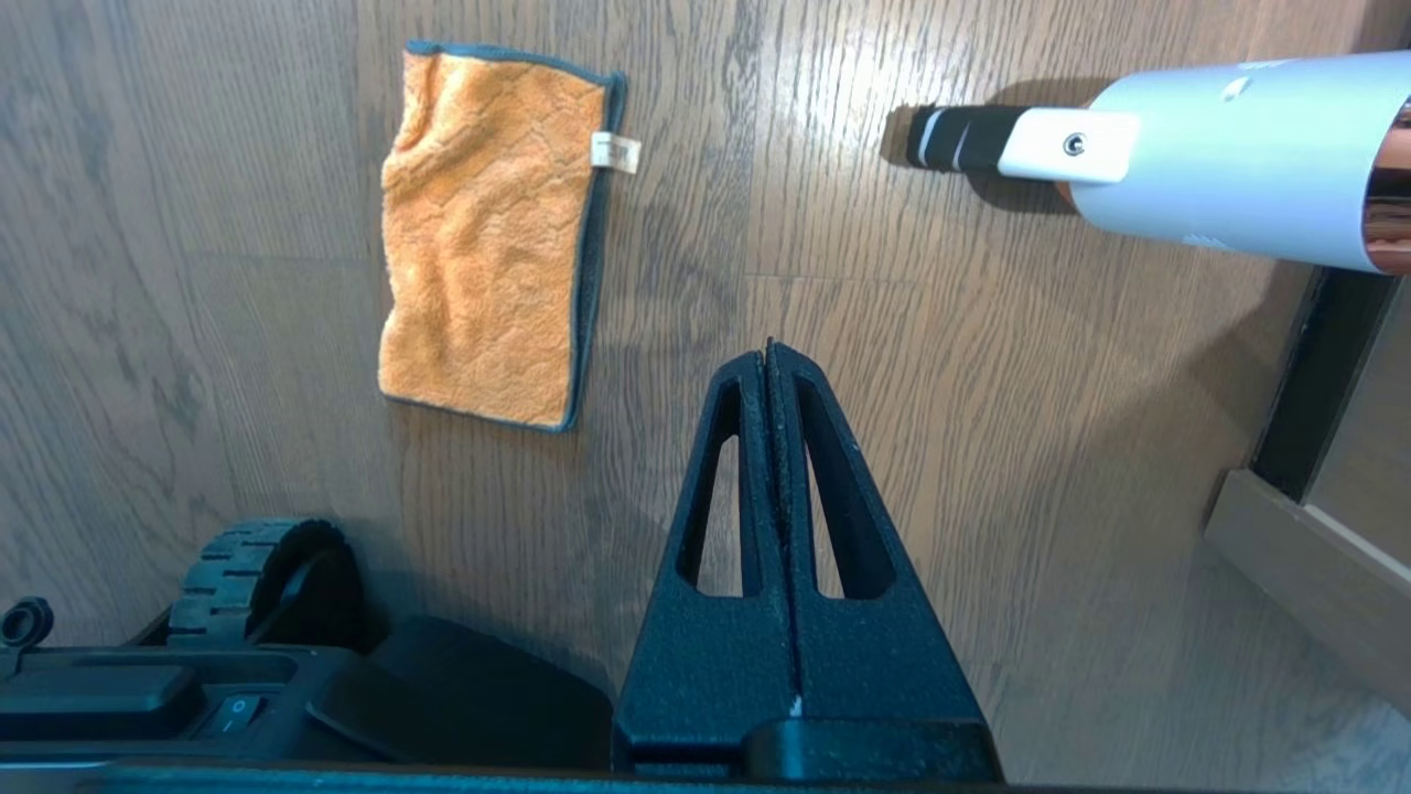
To be horizontally centred in the wrist-camera photo, does the orange-tan microfibre cloth at (492, 183) need to move right or left?
right
Considering only width, is the orange-tan microfibre cloth at (492, 183) too wide to pass between fingers opened to 8.9 cm?
yes
the spot where the small white tag at (614, 150) is: what camera-relative move (left/right, up/down, forward/back) gets the orange-tan microfibre cloth at (492, 183) there? Report lengths in cm.
7.7 cm to the right, 1.8 cm up, 0.8 cm back
